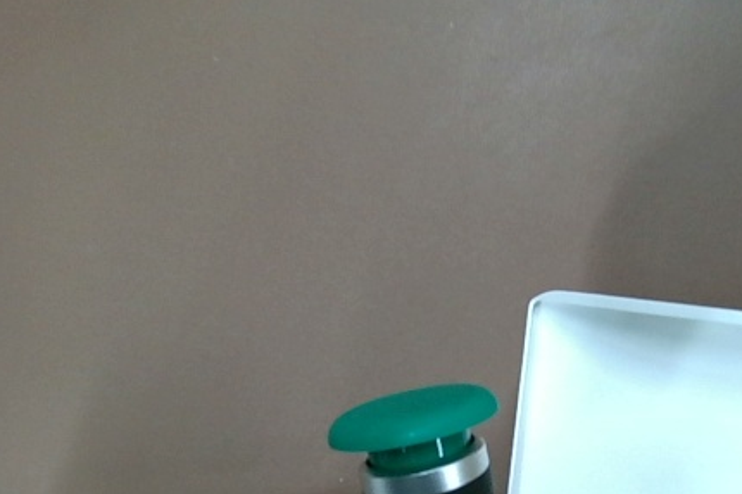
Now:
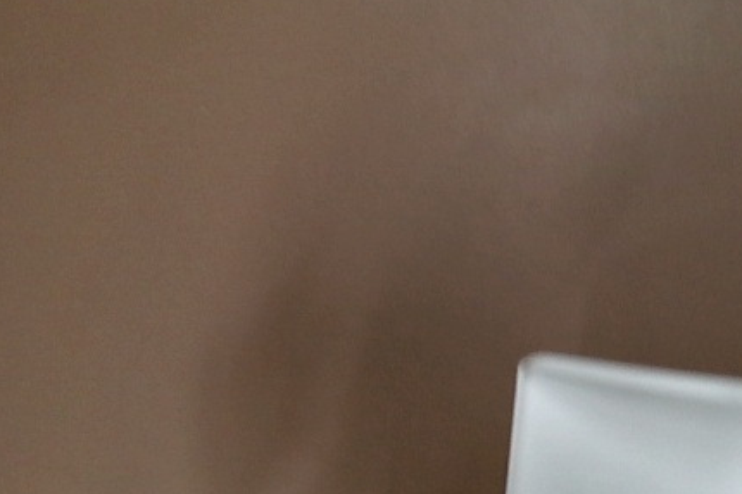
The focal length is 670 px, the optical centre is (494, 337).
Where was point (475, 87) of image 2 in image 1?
[482, 40]
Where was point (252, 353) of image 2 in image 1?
[263, 295]
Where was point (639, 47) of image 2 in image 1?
[640, 5]
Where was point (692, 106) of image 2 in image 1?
[689, 63]
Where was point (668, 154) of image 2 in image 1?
[665, 109]
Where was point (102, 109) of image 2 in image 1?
[113, 53]
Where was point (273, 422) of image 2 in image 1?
[283, 362]
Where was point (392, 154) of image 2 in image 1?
[401, 104]
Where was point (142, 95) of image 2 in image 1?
[153, 41]
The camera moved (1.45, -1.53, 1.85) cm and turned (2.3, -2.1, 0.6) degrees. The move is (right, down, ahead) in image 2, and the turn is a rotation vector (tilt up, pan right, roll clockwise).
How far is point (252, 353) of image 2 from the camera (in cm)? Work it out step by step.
Match in image 1: (263, 295)
Lens distortion: small
With the camera's turn undone = (263, 295) rotated by (-2.3, 2.1, -0.6) degrees = (290, 325)
Shift in x = 290 - 252 = 38 px
Pixels from centre = 290 - 494 = -204 px
Depth = (focal length * move right - pixels from centre * move ahead) / shift = (670 * 1.45 - (-204) * 1.85) / 38 = (971.5 - (-377.4)) / 38 = 1348.9 / 38 = 35.5 cm
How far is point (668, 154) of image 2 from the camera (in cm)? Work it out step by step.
Match in image 1: (665, 109)
Lens distortion: small
With the camera's turn undone = (665, 109) rotated by (-2.3, 2.1, -0.6) degrees = (687, 135)
Shift in x = 687 - 668 = 19 px
Pixels from centre = 687 - 494 = 193 px
Depth = (focal length * move right - pixels from centre * move ahead) / shift = (670 * 1.45 - 193 * 1.85) / 19 = (971.5 - 357.05) / 19 = 614.45 / 19 = 32.3 cm
